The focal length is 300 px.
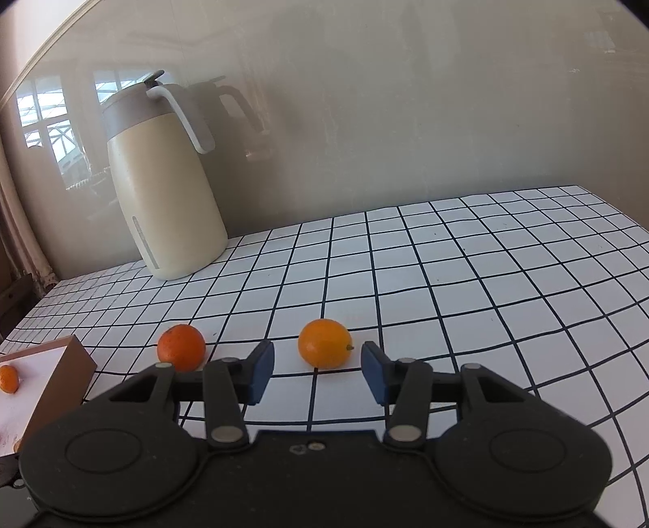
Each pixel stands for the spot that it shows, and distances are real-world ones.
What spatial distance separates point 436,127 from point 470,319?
0.30 m

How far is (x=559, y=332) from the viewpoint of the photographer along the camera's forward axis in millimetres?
164

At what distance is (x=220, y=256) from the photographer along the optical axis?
41.6 cm

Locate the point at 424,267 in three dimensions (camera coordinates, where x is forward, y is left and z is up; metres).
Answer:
(0.277, -0.101, 0.008)

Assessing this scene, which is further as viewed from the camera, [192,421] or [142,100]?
[142,100]

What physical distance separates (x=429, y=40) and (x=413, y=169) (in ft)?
0.66

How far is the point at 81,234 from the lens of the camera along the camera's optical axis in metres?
0.53

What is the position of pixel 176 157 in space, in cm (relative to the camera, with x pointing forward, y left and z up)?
(33.1, 17.8, 15.0)

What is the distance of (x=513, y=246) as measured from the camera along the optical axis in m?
0.27

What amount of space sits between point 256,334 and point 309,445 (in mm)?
206

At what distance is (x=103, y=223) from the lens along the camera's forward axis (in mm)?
513

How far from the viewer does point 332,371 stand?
0.657 ft

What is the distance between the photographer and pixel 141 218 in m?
0.34

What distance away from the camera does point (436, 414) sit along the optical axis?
146mm

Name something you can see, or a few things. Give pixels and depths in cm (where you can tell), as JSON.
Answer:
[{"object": "small orange fruit", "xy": [8, 379]}, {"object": "tangerine", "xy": [181, 348], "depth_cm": 21.5}, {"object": "cream jug", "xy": [162, 195], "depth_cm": 33.3}, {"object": "box", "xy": [65, 372], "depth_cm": 20.4}]

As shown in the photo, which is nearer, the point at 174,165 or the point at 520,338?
the point at 520,338

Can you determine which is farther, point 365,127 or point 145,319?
point 365,127

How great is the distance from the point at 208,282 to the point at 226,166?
194 mm
